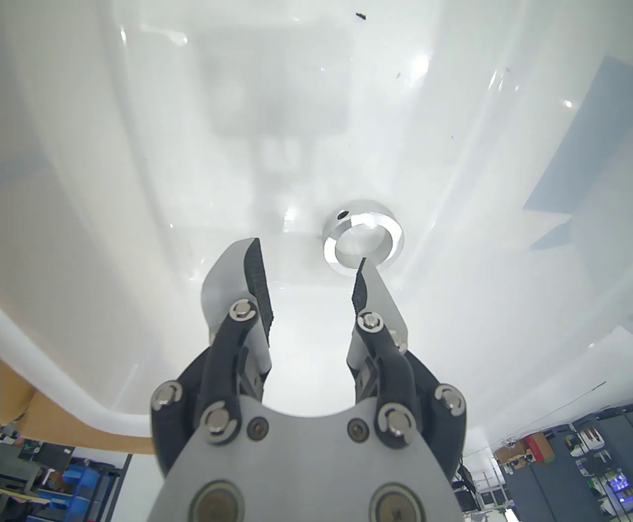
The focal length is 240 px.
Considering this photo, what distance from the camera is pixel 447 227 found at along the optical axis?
0.16 metres

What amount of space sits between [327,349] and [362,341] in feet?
0.57

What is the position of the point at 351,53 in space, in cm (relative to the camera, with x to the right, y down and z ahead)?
(1.9, -9.1, 9.7)

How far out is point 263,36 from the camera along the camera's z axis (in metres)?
0.09

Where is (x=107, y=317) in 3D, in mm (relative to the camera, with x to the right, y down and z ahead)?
(-146, 38, 164)

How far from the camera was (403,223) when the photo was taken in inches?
6.00

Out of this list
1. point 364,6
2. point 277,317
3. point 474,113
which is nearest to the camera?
point 364,6

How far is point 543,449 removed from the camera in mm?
3203

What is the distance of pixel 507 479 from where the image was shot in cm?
308.1

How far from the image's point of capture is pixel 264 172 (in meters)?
0.13

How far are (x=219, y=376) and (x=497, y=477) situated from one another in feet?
17.79

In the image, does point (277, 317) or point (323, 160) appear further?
point (277, 317)

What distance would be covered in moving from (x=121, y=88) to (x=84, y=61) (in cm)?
1.9

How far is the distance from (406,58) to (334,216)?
0.08 metres

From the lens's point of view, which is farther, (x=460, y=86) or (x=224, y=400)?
(x=460, y=86)

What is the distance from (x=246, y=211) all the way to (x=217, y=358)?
0.303 feet

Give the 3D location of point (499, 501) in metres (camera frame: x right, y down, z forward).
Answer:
(2.837, 3.522, 3.056)

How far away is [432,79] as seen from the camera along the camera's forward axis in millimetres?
104

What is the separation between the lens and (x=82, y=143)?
11.5 cm

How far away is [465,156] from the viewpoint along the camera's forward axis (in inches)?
5.00

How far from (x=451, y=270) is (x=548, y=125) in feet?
0.34

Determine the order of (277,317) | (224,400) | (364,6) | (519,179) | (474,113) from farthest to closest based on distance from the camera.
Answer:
(277,317) → (519,179) → (474,113) → (364,6) → (224,400)

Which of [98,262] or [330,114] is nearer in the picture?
[330,114]
